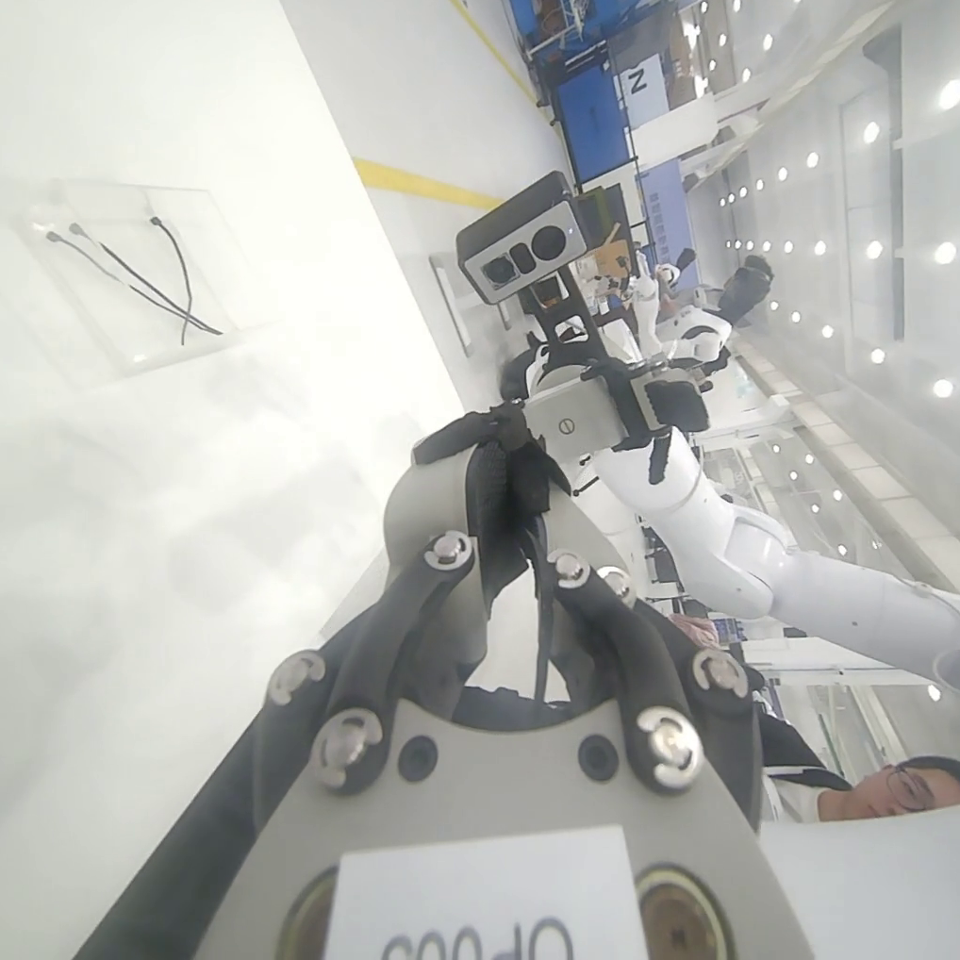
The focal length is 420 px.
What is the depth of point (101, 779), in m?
0.22
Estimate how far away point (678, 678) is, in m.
0.07
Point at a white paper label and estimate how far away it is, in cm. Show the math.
Position in the image: (556, 896)
Edge pixels: (336, 893), (635, 893)
Size in the image = 635 - 336 = 299 px
Real size ≈ 3.4 cm
Distance = focal length × real size / size in the image = 420 × 3.4 / 299 = 4.8 cm
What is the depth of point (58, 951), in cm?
19.3
